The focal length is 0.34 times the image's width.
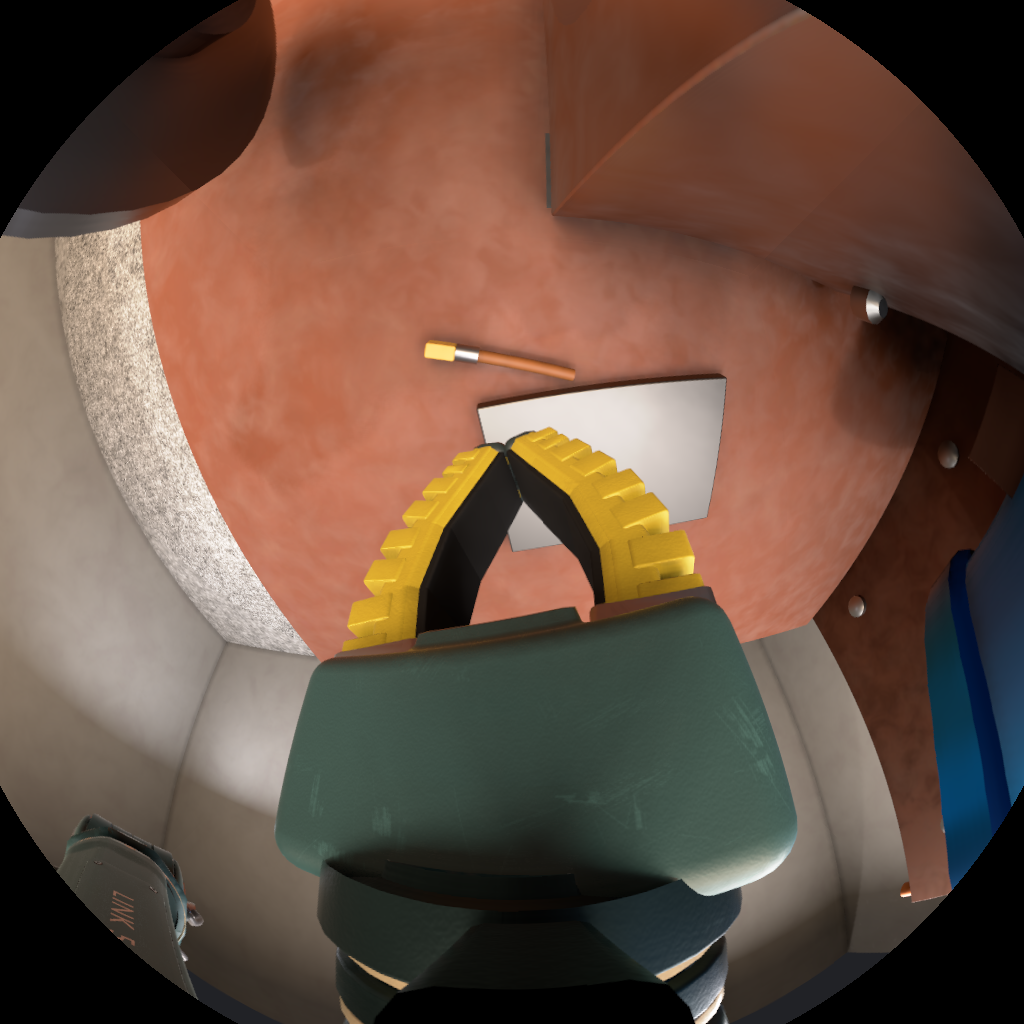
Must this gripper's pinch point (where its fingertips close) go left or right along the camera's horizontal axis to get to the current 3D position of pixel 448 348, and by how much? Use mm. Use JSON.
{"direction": "left", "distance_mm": 47}

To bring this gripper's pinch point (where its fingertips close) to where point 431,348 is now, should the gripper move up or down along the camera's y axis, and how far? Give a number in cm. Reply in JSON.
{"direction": "up", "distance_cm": 10.3}

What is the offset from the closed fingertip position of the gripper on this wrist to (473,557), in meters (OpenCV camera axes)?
(-0.013, 0.031, -0.028)

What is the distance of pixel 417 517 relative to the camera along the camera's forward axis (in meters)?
0.106

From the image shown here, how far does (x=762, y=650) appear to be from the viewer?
195.5 centimetres

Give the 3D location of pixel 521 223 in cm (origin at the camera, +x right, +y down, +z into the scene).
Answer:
(0.7, -20.6, 19.0)

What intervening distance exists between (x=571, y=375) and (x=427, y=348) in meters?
0.110

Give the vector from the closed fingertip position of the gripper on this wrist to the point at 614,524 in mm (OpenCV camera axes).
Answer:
(23, 19, -61)

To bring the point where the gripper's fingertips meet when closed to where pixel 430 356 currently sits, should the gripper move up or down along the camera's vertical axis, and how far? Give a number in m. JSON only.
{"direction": "up", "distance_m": 0.098}

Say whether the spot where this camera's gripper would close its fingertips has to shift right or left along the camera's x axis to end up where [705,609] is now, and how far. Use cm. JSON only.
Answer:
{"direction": "right", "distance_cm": 2.7}

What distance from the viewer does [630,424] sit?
0.278 m

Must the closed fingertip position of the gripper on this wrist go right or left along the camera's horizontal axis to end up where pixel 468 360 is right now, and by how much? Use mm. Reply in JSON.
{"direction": "left", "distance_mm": 33}

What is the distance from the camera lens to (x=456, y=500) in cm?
10.9

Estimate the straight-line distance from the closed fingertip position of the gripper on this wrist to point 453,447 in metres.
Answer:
0.176

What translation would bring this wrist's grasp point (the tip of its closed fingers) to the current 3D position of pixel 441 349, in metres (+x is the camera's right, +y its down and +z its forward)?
(-0.052, -0.102, 0.094)

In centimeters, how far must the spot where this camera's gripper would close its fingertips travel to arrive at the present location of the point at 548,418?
14.9

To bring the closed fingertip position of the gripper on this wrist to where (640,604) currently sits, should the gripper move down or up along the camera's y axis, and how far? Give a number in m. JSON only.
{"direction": "down", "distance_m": 0.033}

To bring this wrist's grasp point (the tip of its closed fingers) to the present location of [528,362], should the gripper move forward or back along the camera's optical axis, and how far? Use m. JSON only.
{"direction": "forward", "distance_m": 0.107}
